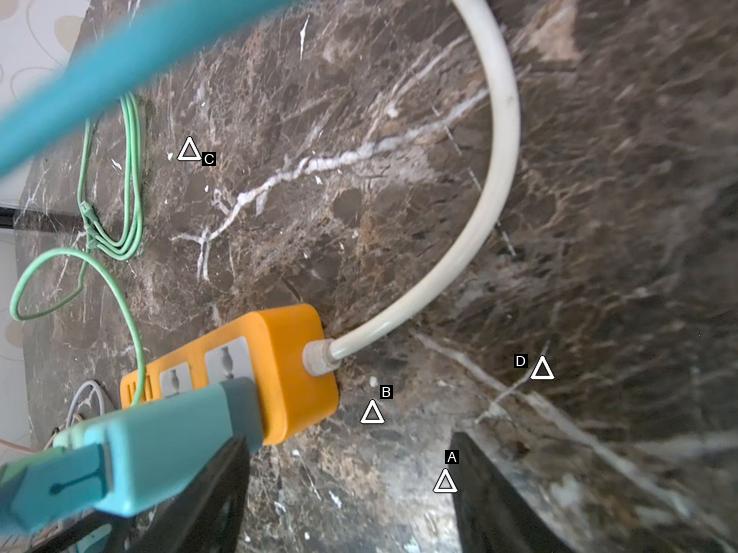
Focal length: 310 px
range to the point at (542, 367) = 0.098 m
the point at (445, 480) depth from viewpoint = 0.114 m
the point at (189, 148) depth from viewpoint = 0.203 m
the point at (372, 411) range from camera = 0.129 m
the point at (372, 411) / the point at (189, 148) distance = 0.197 m
